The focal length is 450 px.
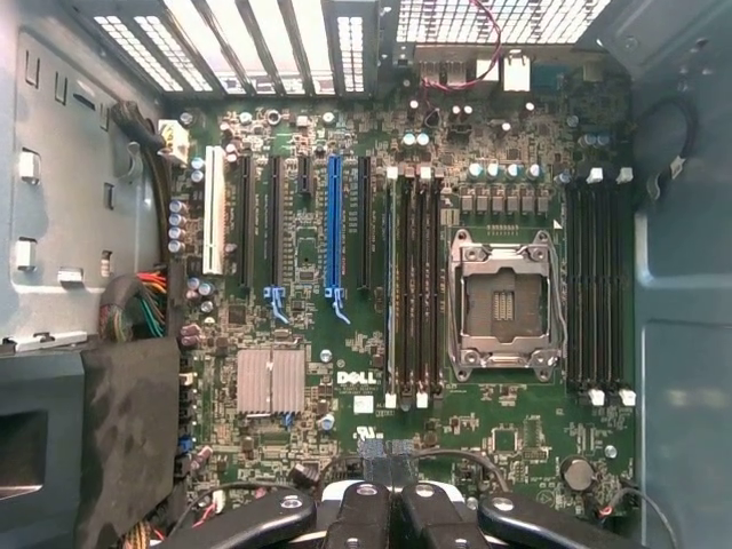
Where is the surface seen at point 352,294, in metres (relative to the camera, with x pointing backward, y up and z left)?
(-0.311, -0.010, 0.008)

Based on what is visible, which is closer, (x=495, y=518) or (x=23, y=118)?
(x=495, y=518)

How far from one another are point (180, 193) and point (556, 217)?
0.864 ft

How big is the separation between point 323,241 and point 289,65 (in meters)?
0.11

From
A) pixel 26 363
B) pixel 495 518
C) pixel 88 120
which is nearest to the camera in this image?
pixel 495 518

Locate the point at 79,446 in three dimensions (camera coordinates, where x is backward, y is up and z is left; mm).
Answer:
(-190, -71, 122)

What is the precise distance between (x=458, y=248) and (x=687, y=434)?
0.17m

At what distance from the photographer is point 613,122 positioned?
315 millimetres

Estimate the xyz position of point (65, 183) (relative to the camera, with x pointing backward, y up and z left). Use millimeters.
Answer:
(-218, 47, 146)

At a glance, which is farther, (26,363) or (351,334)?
(351,334)

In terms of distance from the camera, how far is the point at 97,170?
24.4 centimetres

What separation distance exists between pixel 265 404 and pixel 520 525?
24.3cm

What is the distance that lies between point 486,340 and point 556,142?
0.484 feet

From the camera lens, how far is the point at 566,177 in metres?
0.31

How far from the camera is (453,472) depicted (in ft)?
0.99

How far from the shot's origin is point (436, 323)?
1.007 feet

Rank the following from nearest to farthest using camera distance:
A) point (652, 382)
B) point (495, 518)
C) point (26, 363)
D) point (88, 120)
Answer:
point (495, 518) → point (26, 363) → point (88, 120) → point (652, 382)

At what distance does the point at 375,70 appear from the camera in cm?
27.6

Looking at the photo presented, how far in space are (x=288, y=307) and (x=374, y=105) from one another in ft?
0.50

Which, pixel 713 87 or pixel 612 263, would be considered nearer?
pixel 713 87

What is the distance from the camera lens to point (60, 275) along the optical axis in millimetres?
214

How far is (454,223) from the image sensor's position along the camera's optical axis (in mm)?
312

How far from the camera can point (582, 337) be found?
30.6 cm
